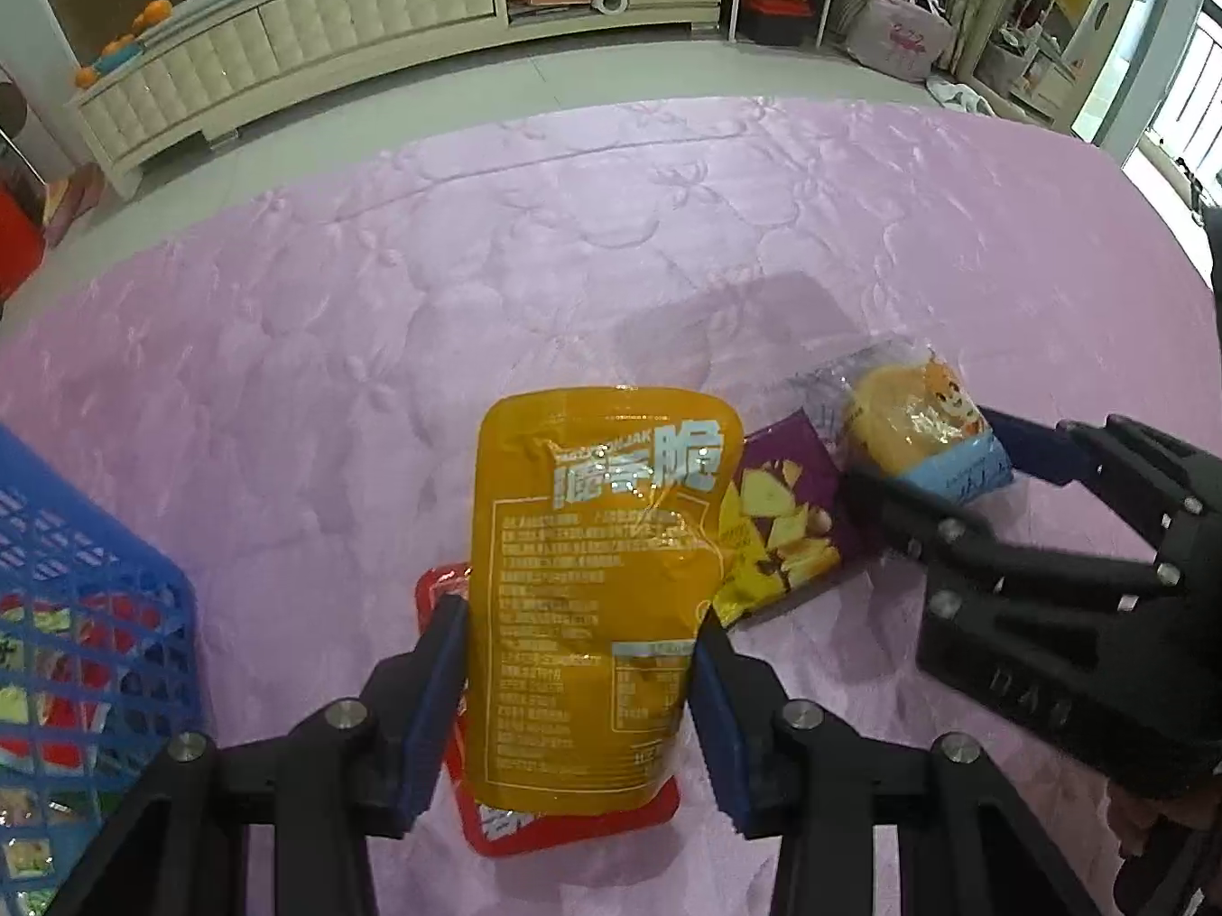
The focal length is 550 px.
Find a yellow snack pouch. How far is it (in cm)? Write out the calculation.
Position in the image: (594, 581)
Edges: (471, 593), (706, 607)
Apparent size = sqrt((706 - 471)^2 + (607 - 593)^2) = 235 px
True size ≈ 4.5 cm
Distance from the camera = focal length * true size / apparent size = 550 * 4.5 / 235 = 10.5 cm
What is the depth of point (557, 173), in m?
0.231
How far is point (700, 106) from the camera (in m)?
0.254
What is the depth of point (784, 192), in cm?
22.3
